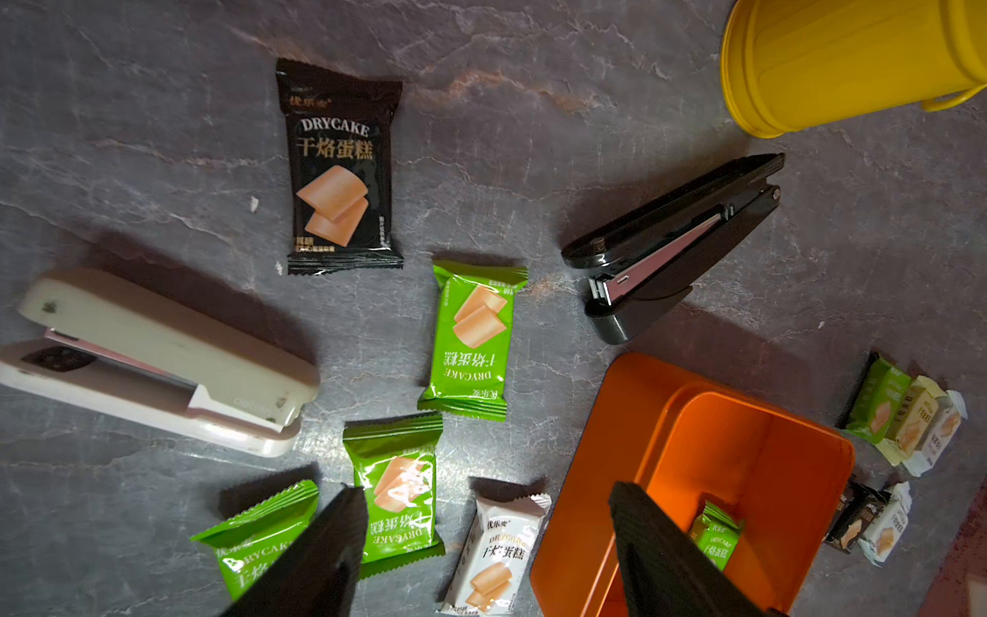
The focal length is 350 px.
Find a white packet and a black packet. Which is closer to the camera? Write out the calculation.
White packet: pixel (505, 528), depth ≈ 21.9 cm
Black packet: pixel (337, 108), depth ≈ 15.3 cm
Compare the depths: 15.3 < 21.9
Closer: black packet
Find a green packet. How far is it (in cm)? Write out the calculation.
Pixel: (474, 324)
Endpoints: (464, 415), (481, 266)
Size in the image = √((481 − 464)² + (415 − 266)²) = 150 px
Physical size ≈ 7.9 cm
Depth = focal length × physical size ÷ size in the image = 350 × 7.9 ÷ 150 = 18.4 cm
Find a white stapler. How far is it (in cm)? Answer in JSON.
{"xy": [131, 356], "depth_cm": 13.3}
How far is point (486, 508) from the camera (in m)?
0.212
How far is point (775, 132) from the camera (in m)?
0.232
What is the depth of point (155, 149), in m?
0.147
